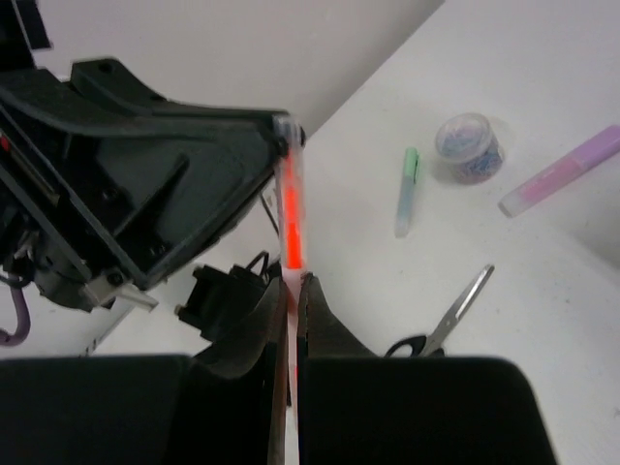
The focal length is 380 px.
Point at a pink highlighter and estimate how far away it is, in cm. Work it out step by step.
Position in the image: (595, 150)
Edges: (556, 162), (569, 182)
Size in the image = √((569 - 556)² + (182 - 162)²) = 24 px
Physical size ≈ 2.3 cm
Depth = focal length × physical size / size in the image = 380 × 2.3 / 24 = 36.4 cm
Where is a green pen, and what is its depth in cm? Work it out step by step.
Position in the image: (412, 157)
Edges: (401, 237), (413, 148)
Size in the image = √((413 - 401)² + (237 - 148)²) = 90 px
Physical size ≈ 11.6 cm
Depth = focal length × physical size / size in the image = 380 × 11.6 / 90 = 49.0 cm
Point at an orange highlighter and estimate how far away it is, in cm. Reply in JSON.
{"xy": [289, 171], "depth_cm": 12.7}
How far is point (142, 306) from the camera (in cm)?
74.8
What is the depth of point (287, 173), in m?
0.127
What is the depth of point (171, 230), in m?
0.154
